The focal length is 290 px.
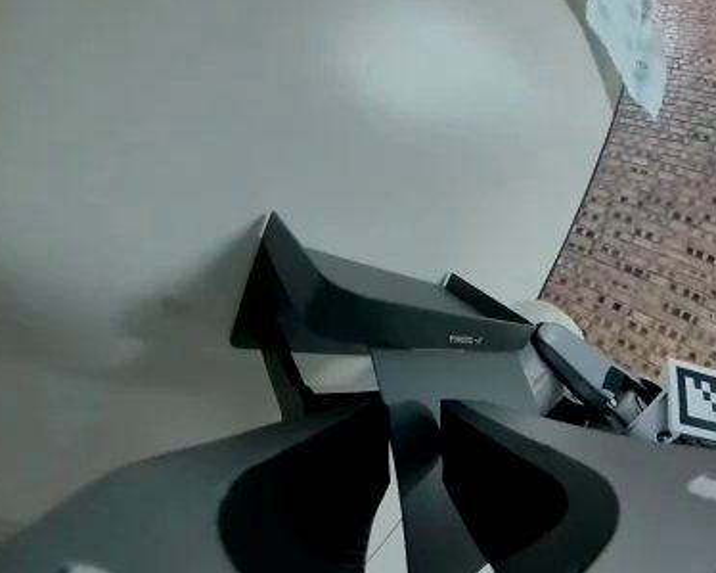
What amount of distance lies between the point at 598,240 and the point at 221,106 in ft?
7.48

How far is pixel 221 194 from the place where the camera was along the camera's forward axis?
0.16 meters

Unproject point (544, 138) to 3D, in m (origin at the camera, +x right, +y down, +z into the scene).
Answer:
(0.205, -0.167, 0.256)

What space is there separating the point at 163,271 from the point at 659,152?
2.70m

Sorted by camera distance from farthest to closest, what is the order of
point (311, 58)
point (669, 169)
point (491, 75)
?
point (669, 169)
point (491, 75)
point (311, 58)

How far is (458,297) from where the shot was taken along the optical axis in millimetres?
255

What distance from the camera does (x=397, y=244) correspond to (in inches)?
8.98

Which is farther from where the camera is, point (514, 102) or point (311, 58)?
point (514, 102)

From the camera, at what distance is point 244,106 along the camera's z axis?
0.14 m

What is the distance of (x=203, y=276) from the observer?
176 mm

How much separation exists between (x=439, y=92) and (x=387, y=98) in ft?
0.15

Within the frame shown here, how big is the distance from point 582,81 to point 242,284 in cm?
44.7

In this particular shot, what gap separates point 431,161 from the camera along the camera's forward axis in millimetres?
209

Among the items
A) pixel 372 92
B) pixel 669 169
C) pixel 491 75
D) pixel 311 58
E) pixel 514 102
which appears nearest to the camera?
pixel 311 58

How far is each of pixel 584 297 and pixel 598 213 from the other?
0.65 meters

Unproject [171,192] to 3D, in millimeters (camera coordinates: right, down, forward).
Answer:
(-105, -50, 147)

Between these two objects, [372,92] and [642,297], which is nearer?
[372,92]

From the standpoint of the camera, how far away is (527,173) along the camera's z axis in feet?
0.87

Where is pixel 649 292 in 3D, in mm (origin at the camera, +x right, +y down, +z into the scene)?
(1807, 73, 1256)

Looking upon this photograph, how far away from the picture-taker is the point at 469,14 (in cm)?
16.1

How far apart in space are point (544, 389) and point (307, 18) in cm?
30.4

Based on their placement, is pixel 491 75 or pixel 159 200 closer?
pixel 159 200

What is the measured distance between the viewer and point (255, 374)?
0.22m
